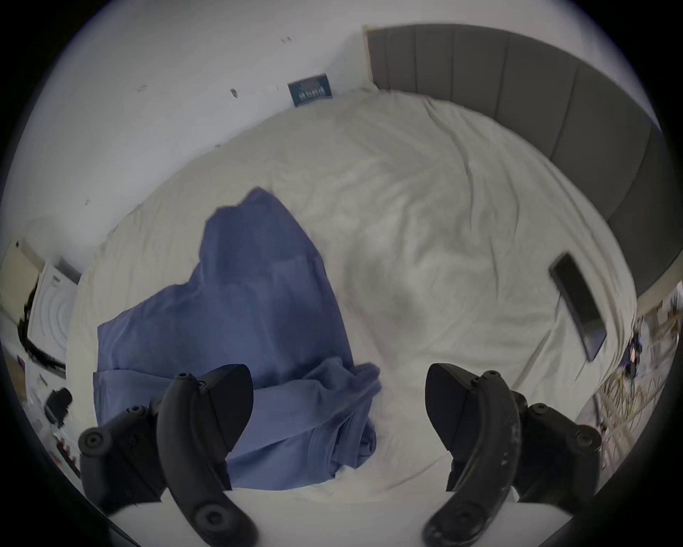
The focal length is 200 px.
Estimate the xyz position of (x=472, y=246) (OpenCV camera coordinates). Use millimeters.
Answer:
(161, -33, 214)

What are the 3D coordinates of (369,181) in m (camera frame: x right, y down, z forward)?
(0.043, -0.143, 0.289)

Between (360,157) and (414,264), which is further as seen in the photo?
(360,157)

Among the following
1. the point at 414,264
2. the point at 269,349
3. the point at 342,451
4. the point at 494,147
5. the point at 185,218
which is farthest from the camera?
the point at 185,218

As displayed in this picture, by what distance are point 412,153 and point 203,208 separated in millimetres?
442

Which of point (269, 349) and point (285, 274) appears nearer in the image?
point (269, 349)

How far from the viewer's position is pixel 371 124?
0.394 m

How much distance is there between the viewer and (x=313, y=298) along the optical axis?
21.2 cm

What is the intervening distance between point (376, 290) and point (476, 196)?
21.0 centimetres

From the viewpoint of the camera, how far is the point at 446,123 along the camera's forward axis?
330mm

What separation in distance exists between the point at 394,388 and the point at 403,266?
0.130m

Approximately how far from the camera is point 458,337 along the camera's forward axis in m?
0.178

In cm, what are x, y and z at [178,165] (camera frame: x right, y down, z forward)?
(-74.9, -49.8, 63.3)

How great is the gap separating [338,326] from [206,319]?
0.175 metres

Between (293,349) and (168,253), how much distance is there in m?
0.356

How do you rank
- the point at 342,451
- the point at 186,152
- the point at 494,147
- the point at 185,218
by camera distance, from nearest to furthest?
the point at 342,451 < the point at 494,147 < the point at 185,218 < the point at 186,152

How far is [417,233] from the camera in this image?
0.770ft

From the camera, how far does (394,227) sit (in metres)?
0.244

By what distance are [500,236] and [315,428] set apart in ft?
0.999

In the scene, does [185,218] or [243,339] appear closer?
[243,339]

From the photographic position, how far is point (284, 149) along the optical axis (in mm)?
405

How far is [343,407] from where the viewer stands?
0.150 m

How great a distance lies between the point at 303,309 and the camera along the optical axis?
0.209m
